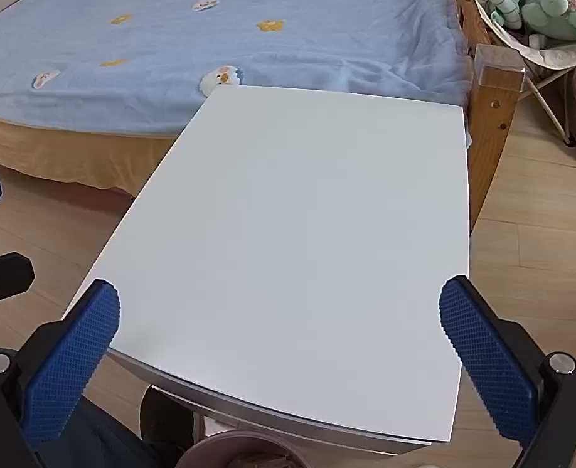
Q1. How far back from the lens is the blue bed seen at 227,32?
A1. Close to 807 mm.

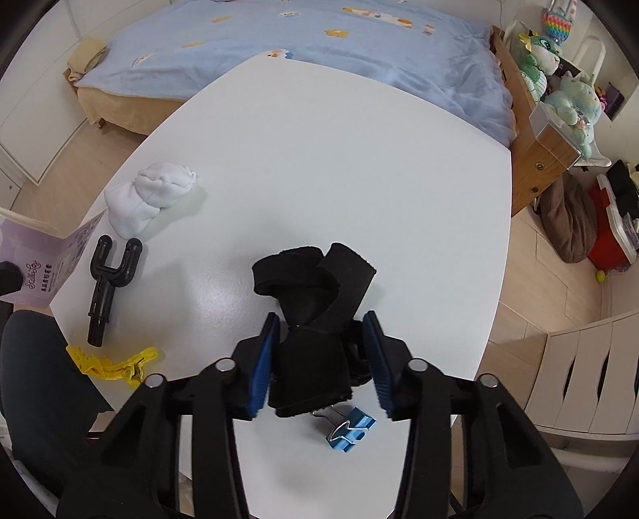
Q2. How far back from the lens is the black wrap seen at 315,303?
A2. Close to 105 mm.

